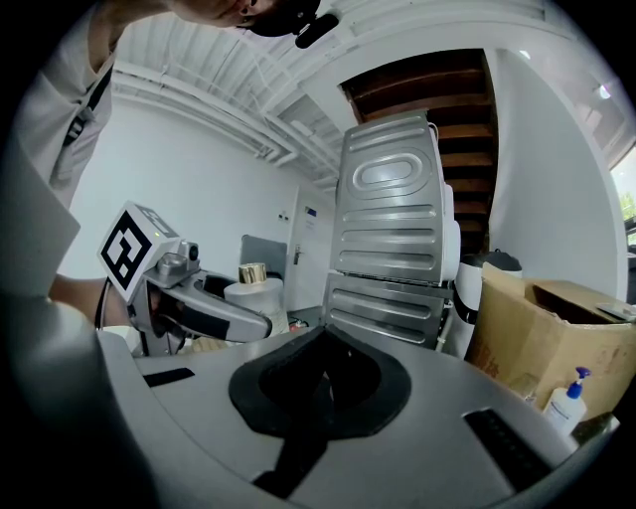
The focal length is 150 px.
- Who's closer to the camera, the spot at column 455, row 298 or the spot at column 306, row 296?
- The spot at column 455, row 298, by the look of it.
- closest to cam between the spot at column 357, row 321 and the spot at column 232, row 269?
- The spot at column 357, row 321, it seems.
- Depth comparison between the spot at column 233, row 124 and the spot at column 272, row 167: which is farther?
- The spot at column 272, row 167, by depth.
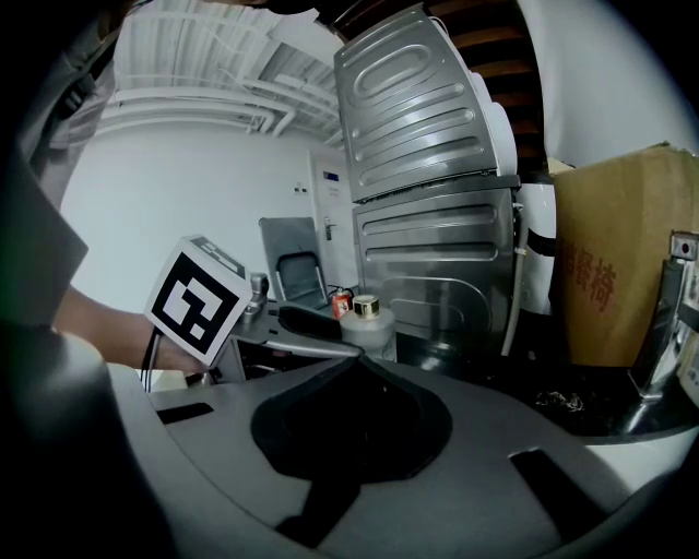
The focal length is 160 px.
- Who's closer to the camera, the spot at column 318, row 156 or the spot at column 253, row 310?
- The spot at column 253, row 310, by the look of it.
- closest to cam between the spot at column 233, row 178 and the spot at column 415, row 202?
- The spot at column 415, row 202, it seems.
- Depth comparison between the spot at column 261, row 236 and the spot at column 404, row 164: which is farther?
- The spot at column 261, row 236, by depth.
